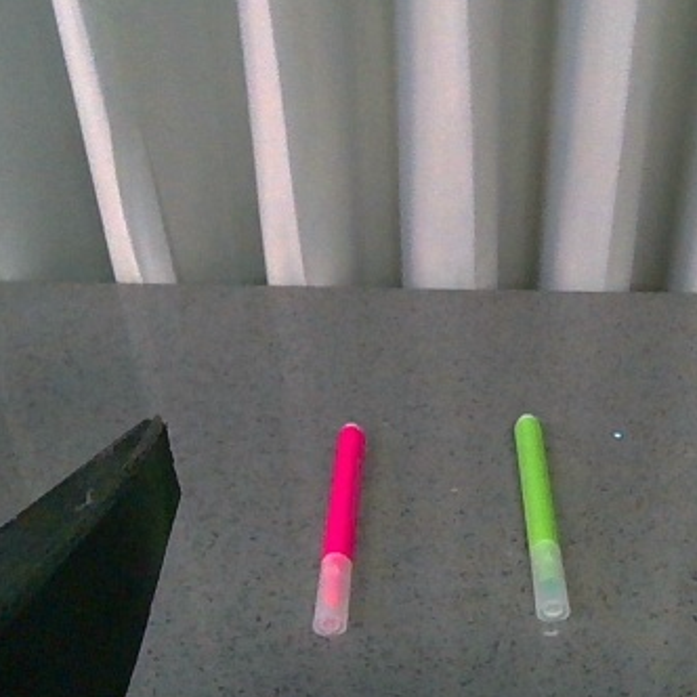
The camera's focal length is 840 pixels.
From the fingertips, the distance to the bright pink marker comes to 37.5 cm.
